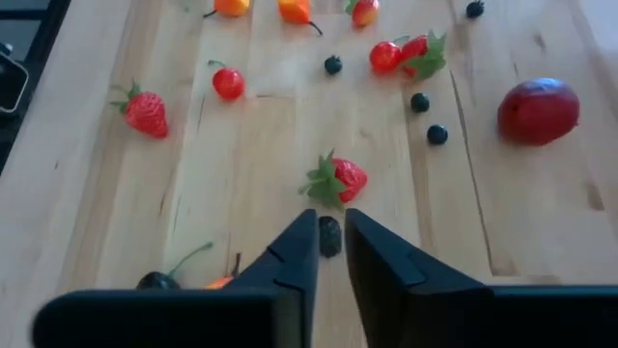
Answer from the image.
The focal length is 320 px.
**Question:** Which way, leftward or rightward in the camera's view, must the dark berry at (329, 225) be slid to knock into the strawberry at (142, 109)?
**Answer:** leftward

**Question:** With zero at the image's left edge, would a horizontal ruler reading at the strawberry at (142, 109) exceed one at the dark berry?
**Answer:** no

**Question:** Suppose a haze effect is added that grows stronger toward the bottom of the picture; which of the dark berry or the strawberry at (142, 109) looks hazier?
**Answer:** the dark berry

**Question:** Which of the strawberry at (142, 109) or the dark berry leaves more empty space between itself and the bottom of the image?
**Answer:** the strawberry

